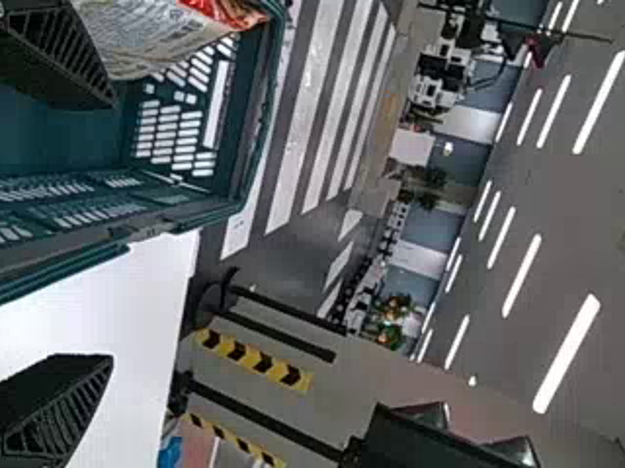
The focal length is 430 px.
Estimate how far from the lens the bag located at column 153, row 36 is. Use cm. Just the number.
28
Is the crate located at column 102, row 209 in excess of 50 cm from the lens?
no
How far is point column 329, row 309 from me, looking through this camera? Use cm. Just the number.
888
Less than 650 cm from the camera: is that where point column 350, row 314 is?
no
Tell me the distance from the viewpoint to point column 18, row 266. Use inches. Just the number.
8
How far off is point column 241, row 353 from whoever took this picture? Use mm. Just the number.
2672
